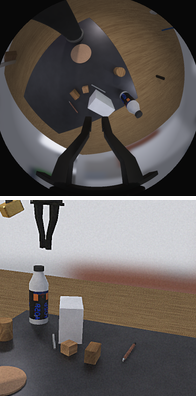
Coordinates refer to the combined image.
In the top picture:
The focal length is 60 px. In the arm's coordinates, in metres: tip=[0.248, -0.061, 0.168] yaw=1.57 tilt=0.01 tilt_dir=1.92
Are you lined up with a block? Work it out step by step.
Block: at (85, 89)
Where the gripper would land: (96, 81)
Offset right in the image ~ -0.052 m
Offset up in the image ~ -0.032 m
Image right, in the arm's axes = (cos(yaw), sin(yaw)) = (cos(1.57), sin(1.57)) = (0.001, 1.000)
Image up, in the arm's axes = (-sin(yaw), cos(yaw)) = (-1.000, 0.001)
Move = offset right * image right + offset up * image up = -0.052 * (0.001, 1.000) + (-0.032) * (-1.000, 0.001) = (0.032, -0.052) m
New position = tip + move = (0.248, -0.061) + (0.032, -0.052) = (0.280, -0.113) m
Distance to move = sqrt(0.032**2 + (-0.052)**2) = 0.061 m
Lined up (within 0.02 m)? 0.061 >= 0.02, so no
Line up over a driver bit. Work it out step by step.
Driver bit: at (98, 88)
Where the gripper would land: (96, 81)
Offset right in the image ~ 0.011 m
Offset up in the image ~ -0.033 m
Image right, in the arm's axes = (cos(yaw), sin(yaw)) = (cos(1.57), sin(1.57)) = (0.001, 1.000)
Image up, in the arm's axes = (-sin(yaw), cos(yaw)) = (-1.000, 0.001)
Move = offset right * image right + offset up * image up = 0.011 * (0.001, 1.000) + (-0.033) * (-1.000, 0.001) = (0.033, 0.011) m
New position = tip + move = (0.248, -0.061) + (0.033, 0.011) = (0.281, -0.050) m
Distance to move = sqrt(0.033**2 + 0.011**2) = 0.035 m
Lined up to begin with (within 0.02 m)? 0.035 >= 0.02, so no
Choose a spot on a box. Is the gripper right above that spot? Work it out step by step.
Box: at (100, 104)
Where the gripper would land: (96, 81)
Offset right in the image ~ 0.019 m
Offset up in the image ~ -0.068 m
Image right, in the arm's axes = (cos(yaw), sin(yaw)) = (cos(1.57), sin(1.57)) = (0.001, 1.000)
Image up, in the arm's axes = (-sin(yaw), cos(yaw)) = (-1.000, 0.001)
Move = offset right * image right + offset up * image up = 0.019 * (0.001, 1.000) + (-0.068) * (-1.000, 0.001) = (0.068, 0.019) m
New position = tip + move = (0.248, -0.061) + (0.068, 0.019) = (0.316, -0.042) m
Distance to move = sqrt(0.068**2 + 0.019**2) = 0.071 m
Lined up (within 0.02 m)? 0.071 >= 0.02, so no
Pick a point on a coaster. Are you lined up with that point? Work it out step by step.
Coaster: at (81, 53)
Where the gripper would land: (96, 81)
Offset right in the image ~ -0.073 m
Offset up in the image ~ 0.142 m
Image right, in the arm's axes = (cos(yaw), sin(yaw)) = (cos(1.57), sin(1.57)) = (0.001, 1.000)
Image up, in the arm's axes = (-sin(yaw), cos(yaw)) = (-1.000, 0.001)
Move = offset right * image right + offset up * image up = -0.073 * (0.001, 1.000) + 0.142 * (-1.000, 0.001) = (-0.142, -0.073) m
New position = tip + move = (0.248, -0.061) + (-0.142, -0.073) = (0.106, -0.134) m
Distance to move = sqrt((-0.142)**2 + (-0.073)**2) = 0.160 m
Lined up (within 0.02 m)? 0.160 >= 0.02, so no
